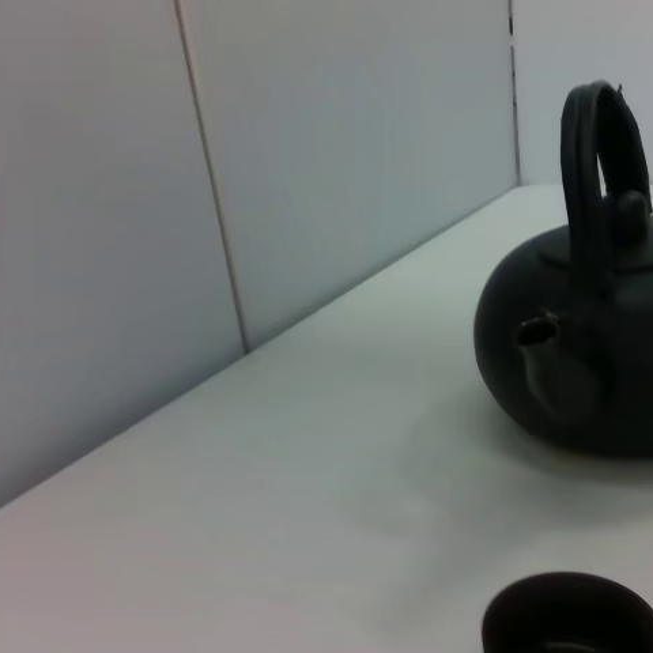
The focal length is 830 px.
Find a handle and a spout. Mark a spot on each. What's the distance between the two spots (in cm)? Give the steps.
Handle: at (597, 123), depth ~ 35.6 cm
Spout: at (565, 384), depth ~ 31.1 cm
Offset across the image ~ 11.2 cm
Depth offset = 35.6 - 31.1 = 4.5 cm
Straight-line distance = sqrt(offset across the image**2 + depth offset**2) = sqrt(11.2**2 + 4.5**2) = 12.1 cm
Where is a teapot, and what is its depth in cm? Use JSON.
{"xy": [631, 327], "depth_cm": 32.4}
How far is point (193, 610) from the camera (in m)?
0.32
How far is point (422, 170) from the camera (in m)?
0.67
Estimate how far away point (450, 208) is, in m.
0.72
